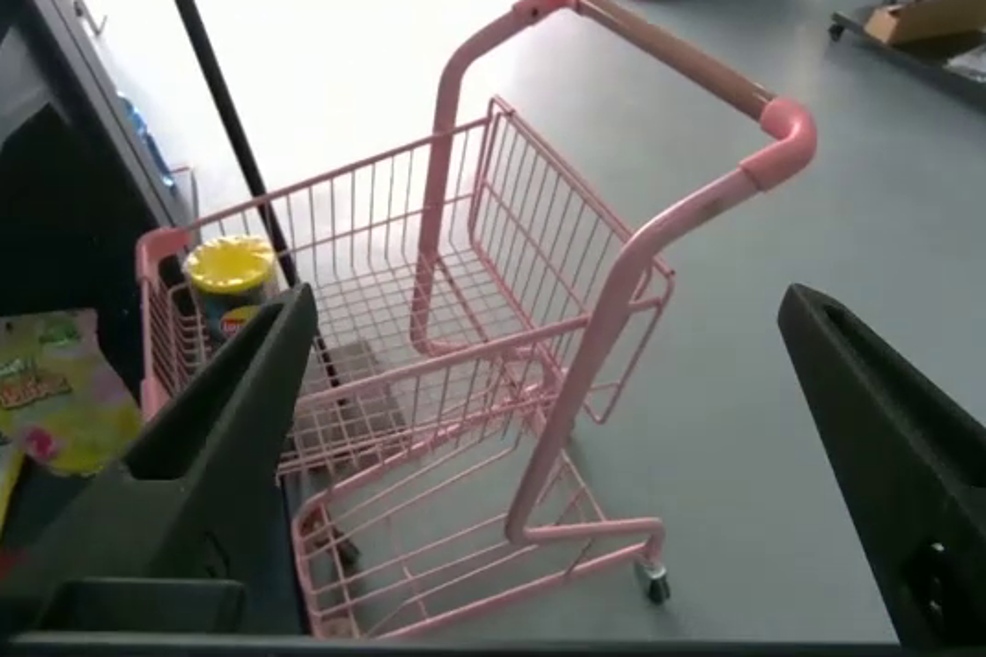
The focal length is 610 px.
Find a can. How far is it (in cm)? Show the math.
Location: (232, 260)
Opposite edges: (198, 298), (271, 272)
Apparent size = √((271 − 198)² + (298 − 272)²) = 77 px
Actual size ≈ 6.1 cm
Distance from the camera = focal length × actual size ÷ apparent size = 610 × 6.1 ÷ 77 = 48.3 cm
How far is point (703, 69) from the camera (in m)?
0.546
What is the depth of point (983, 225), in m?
1.932
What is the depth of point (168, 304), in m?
0.669
